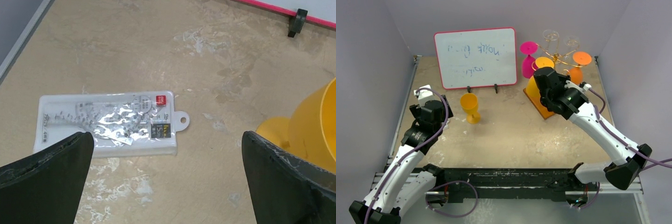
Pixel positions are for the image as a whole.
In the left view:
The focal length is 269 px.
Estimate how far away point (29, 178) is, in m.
0.09
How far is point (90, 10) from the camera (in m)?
0.39
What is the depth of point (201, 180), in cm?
32.9
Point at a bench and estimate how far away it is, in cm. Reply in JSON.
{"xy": [161, 21], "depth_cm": 39.0}
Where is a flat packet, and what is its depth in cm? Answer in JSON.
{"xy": [108, 124], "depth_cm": 34.0}
